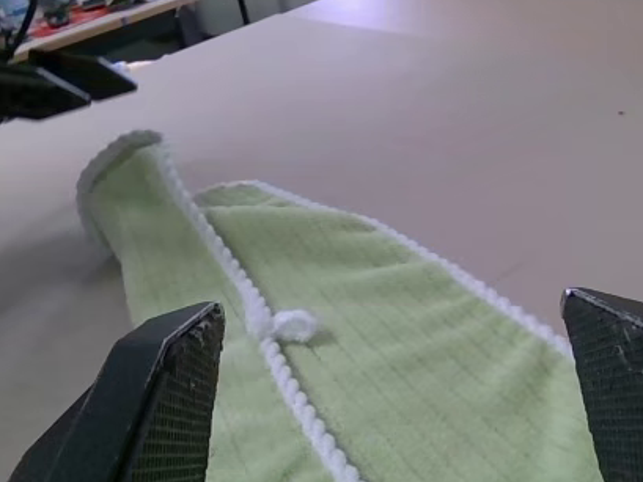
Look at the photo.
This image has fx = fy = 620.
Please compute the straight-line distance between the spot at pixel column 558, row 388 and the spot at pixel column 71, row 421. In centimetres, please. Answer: 21.8
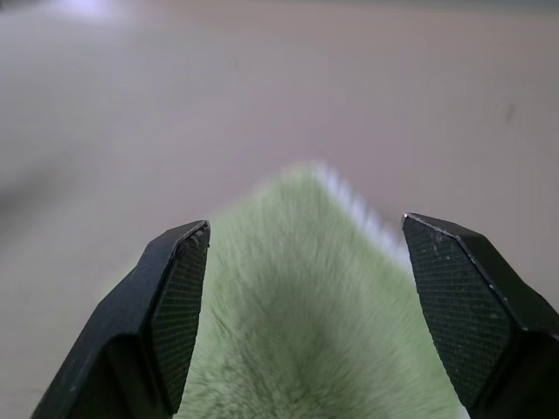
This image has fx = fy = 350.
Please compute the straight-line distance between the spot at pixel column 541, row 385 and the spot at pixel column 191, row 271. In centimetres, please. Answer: 7.2
